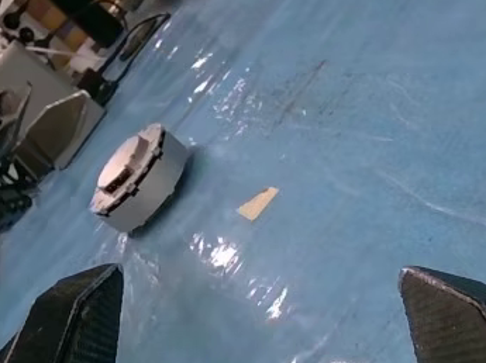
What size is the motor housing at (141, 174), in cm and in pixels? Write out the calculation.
True size ≈ 8.7 cm
Opposite edges: (104, 221), (174, 136)
Apparent size = √((174 − 104)² + (221 − 136)²) = 110 px
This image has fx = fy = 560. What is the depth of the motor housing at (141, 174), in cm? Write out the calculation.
Distance from the camera = focal length × true size ÷ apparent size = 560 × 8.7 ÷ 110 = 44.3 cm
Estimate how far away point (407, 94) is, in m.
0.285
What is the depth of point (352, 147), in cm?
29.5
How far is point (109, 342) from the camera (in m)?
0.089
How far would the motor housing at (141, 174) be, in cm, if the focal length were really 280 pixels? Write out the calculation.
Distance from the camera = focal length × true size ÷ apparent size = 280 × 8.7 ÷ 110 = 22.1 cm
